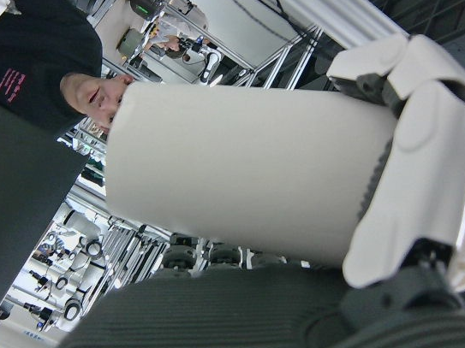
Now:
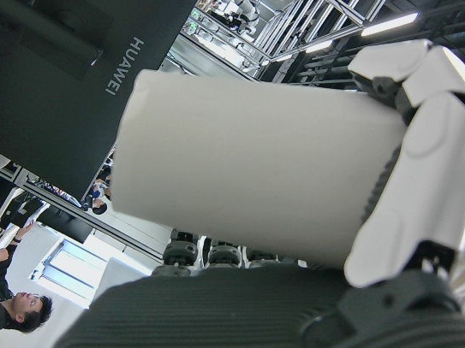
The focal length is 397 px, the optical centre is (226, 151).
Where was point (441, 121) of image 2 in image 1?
moved
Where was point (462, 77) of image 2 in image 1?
moved
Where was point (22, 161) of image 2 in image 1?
out of view
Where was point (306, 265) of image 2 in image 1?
moved
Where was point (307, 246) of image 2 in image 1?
moved
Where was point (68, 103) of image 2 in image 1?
out of view
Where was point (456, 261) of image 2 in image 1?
on the gripper
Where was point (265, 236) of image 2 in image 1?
moved
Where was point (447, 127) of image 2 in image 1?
moved
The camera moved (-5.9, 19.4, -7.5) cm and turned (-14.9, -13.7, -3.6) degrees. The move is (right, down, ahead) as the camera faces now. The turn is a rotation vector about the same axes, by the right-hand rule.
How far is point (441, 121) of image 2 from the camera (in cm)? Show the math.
Match in image 1: it moved, so can't triangulate
Depth by eye ≈ 9.4 cm
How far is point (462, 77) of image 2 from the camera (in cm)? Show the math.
Match in image 1: it moved, so can't triangulate
Depth by eye ≈ 9.8 cm
